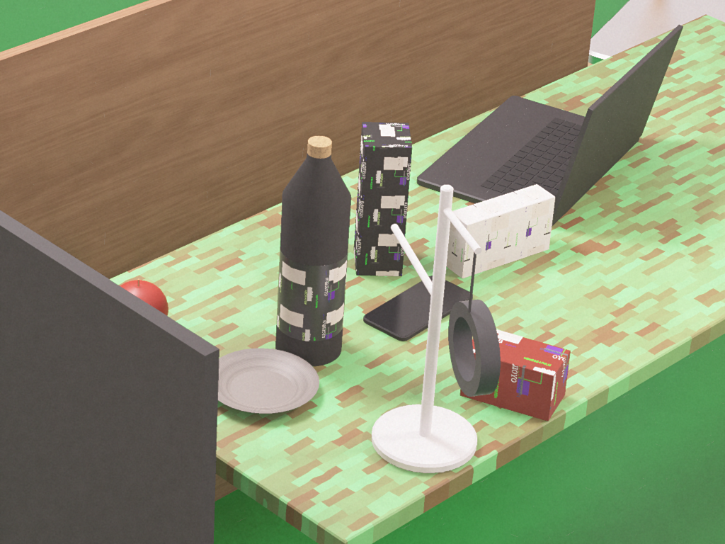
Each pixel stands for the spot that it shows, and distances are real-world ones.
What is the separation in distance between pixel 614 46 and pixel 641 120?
1.055 meters

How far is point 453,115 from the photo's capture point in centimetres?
396.3

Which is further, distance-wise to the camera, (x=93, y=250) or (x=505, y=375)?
(x=93, y=250)

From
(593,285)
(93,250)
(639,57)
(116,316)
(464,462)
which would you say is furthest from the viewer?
(639,57)

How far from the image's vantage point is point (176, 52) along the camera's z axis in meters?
3.382

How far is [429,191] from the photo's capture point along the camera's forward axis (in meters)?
3.360

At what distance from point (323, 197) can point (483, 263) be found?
1.352ft

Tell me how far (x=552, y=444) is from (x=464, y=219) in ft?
3.602

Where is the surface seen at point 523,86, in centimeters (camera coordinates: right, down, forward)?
(29.2, -33.5, 408.3)

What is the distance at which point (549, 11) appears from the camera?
13.271 feet

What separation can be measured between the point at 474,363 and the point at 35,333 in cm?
52.4

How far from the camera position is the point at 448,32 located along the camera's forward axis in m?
3.852

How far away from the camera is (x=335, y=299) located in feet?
9.544

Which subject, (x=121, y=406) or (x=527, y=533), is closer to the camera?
(x=121, y=406)

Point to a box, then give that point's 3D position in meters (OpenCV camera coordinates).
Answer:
[502,230], at (0.196, -0.058, 3.158)

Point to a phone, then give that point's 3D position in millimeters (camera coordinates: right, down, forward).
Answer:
[412, 310], at (68, 52, 3064)

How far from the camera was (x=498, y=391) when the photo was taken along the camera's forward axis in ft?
9.464

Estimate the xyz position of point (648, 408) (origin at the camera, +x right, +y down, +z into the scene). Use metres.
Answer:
(0.537, 0.256, 4.243)

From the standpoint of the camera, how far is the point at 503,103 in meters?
3.589
